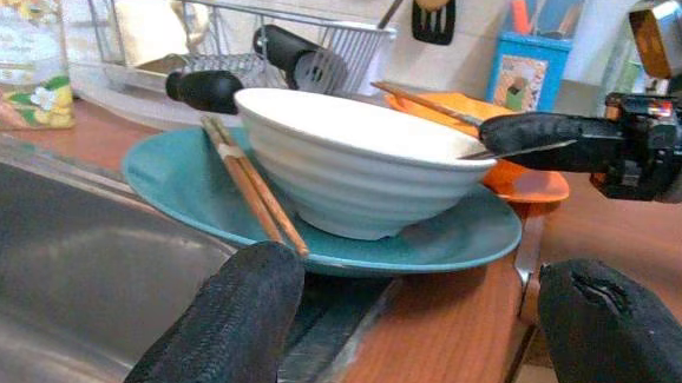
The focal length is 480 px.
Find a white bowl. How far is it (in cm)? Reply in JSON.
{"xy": [366, 170], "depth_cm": 22.7}
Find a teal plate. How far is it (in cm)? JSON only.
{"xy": [175, 170], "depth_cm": 28.0}
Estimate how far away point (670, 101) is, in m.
0.27
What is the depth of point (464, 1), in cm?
78.9
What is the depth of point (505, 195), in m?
0.39
